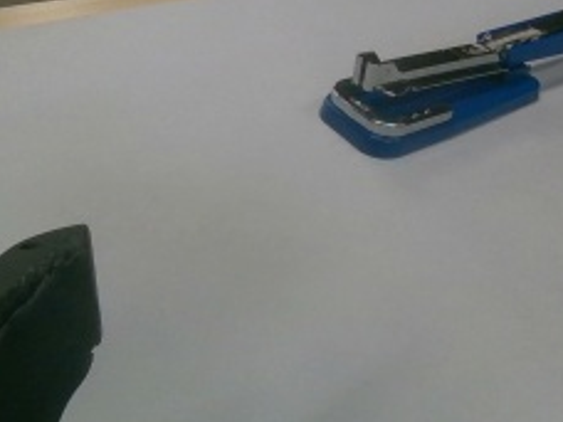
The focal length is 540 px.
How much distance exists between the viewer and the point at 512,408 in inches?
6.64

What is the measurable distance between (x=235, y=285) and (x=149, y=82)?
0.16m

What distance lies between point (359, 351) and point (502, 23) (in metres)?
0.33

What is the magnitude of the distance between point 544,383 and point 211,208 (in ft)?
0.47

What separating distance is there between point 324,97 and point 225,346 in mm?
177

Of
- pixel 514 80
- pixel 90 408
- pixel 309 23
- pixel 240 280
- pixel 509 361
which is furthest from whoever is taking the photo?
pixel 309 23

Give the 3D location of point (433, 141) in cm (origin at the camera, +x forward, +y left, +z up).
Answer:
(27.8, -7.9, 3.6)

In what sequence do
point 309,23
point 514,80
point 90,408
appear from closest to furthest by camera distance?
point 90,408
point 514,80
point 309,23

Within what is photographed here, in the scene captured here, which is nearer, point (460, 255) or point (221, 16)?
point (460, 255)

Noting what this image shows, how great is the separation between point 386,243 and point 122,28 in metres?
0.25

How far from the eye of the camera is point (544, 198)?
25.0 centimetres

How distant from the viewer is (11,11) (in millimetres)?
436

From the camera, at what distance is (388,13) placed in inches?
16.34

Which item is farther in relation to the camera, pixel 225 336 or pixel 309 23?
pixel 309 23

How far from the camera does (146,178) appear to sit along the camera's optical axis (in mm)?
246

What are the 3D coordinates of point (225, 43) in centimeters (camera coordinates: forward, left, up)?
(35.9, 3.7, 11.2)

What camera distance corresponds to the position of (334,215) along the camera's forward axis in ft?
0.77

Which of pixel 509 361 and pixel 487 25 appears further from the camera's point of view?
pixel 487 25

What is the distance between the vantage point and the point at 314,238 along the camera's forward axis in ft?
0.73

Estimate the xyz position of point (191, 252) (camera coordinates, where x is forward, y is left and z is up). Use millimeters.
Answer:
(212, 36, -17)

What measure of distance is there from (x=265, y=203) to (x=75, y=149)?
9.9 centimetres

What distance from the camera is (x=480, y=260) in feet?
0.71

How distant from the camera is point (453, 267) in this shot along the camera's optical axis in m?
0.21
